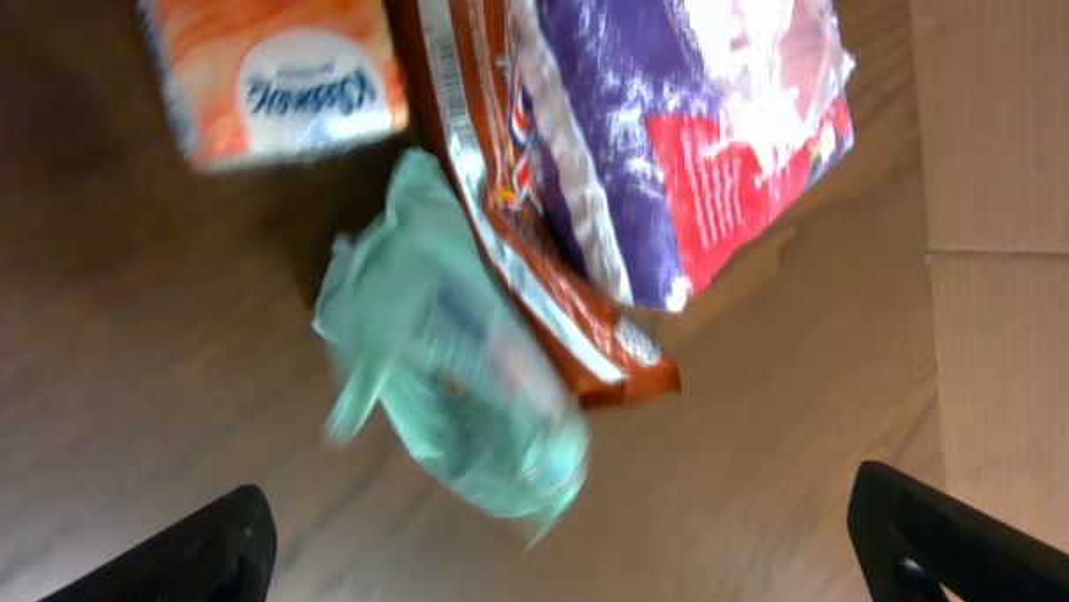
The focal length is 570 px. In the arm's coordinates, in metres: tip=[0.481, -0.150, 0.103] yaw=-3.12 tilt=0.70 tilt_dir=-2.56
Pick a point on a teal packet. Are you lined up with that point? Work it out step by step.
Teal packet: pixel (434, 352)
Where the gripper would land, going straight down: (353, 403)
Error right in the image ≈ 0.008 m
Error up in the image ≈ 0.021 m
Image right, in the arm's axes = (cos(yaw), sin(yaw)) = (cos(-3.12), sin(-3.12)) = (-1.000, -0.022)
Image up, in the arm's axes = (-sin(yaw), cos(yaw)) = (0.022, -1.000)
Move = error right × image right + error up × image up = 0.008 × (-1.000, -0.022) + 0.021 × (0.022, -1.000) = (-0.008, -0.021) m
New position = tip + move = (0.481, -0.150) + (-0.008, -0.021) = (0.473, -0.171) m
Length of the move = √((-0.008)² + (-0.021)²) = 0.022 m
Lined up (within 0.02 m)? 0.022 ≥ 0.02, so no
